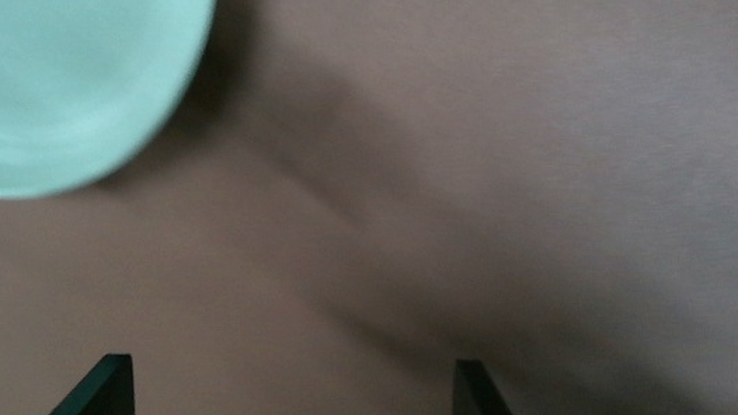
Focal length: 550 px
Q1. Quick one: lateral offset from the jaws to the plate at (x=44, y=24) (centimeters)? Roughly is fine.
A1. 10 left

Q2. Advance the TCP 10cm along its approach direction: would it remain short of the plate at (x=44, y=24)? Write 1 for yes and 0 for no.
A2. 0

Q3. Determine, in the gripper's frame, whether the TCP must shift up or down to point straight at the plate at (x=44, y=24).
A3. up

